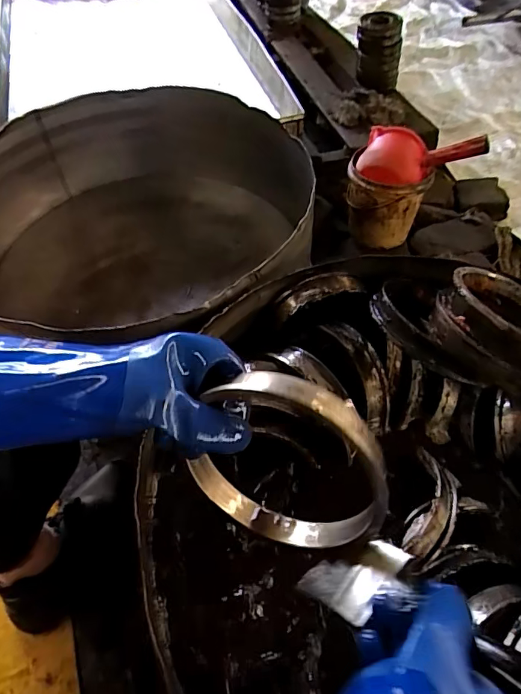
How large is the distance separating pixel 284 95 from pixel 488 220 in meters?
0.59

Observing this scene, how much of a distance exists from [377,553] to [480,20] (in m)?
1.77

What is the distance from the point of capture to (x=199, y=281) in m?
0.94

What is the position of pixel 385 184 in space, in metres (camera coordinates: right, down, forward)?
(0.250, -0.325, 0.940)

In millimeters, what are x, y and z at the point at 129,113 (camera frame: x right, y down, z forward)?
(-261, -465, 940)

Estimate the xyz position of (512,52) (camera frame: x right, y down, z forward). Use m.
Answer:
(0.839, -0.979, 1.567)

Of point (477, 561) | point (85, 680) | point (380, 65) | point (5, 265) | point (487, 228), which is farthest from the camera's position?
point (380, 65)

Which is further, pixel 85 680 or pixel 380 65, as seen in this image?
pixel 380 65

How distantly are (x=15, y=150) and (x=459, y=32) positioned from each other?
160.0cm

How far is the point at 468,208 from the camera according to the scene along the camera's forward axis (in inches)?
45.79

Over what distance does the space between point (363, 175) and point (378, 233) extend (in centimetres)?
14.7

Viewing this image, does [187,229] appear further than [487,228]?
No

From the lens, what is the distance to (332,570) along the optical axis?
38.8 centimetres

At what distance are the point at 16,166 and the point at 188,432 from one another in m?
0.77

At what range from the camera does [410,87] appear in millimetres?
1548

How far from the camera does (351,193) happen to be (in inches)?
40.02

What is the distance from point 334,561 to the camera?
39.3 cm

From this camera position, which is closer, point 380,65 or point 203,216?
point 203,216

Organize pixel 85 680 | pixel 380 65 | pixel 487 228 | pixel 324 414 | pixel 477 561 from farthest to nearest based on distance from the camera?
pixel 380 65 > pixel 487 228 > pixel 85 680 > pixel 477 561 > pixel 324 414

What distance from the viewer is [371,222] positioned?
103.0 cm

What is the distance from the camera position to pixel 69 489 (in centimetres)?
83.6

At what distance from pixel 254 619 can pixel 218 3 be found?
1.99 meters

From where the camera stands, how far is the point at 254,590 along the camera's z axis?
0.45m
